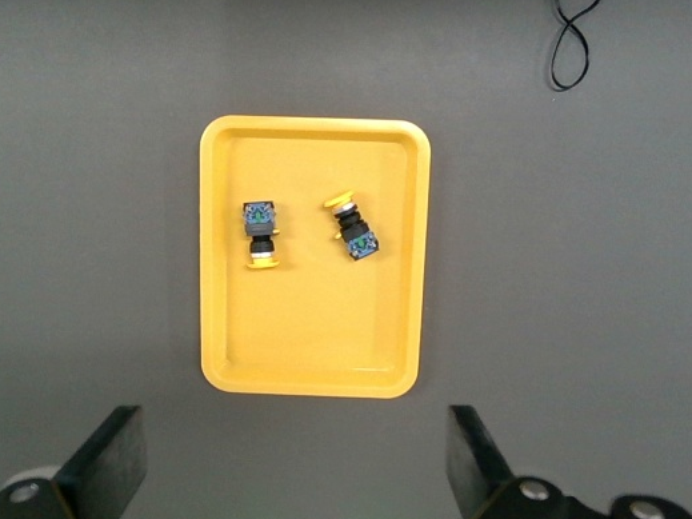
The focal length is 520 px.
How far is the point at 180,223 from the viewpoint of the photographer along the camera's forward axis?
628 millimetres

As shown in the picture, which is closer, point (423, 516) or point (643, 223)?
point (643, 223)

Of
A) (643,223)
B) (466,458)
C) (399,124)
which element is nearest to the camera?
(466,458)

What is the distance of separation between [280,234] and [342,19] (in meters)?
0.262

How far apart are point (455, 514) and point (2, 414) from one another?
61.7 cm

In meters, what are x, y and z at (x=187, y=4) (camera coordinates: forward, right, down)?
(0.583, -0.186, -0.298)

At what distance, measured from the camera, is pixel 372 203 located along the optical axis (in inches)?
24.64

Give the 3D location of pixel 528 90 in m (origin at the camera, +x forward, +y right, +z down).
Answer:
(0.605, 0.213, -0.198)

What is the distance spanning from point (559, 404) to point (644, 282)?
18.5 centimetres

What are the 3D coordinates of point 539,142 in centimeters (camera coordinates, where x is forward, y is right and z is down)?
(61.6, 22.8, -13.9)

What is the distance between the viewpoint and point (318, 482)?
0.688 metres

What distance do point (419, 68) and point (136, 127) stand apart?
1.132ft

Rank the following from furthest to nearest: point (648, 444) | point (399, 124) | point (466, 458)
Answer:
point (648, 444) → point (399, 124) → point (466, 458)

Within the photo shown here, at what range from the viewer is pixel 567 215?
0.631m

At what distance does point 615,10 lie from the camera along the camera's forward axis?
1.938ft

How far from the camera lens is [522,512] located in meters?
0.102

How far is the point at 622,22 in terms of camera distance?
59.3 cm

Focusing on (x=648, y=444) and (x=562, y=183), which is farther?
(x=648, y=444)

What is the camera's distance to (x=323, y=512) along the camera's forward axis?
695mm

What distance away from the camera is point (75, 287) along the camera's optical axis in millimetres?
640

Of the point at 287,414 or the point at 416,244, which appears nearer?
the point at 416,244

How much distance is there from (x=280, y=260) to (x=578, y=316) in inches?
14.73

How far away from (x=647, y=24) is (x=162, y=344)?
0.695m
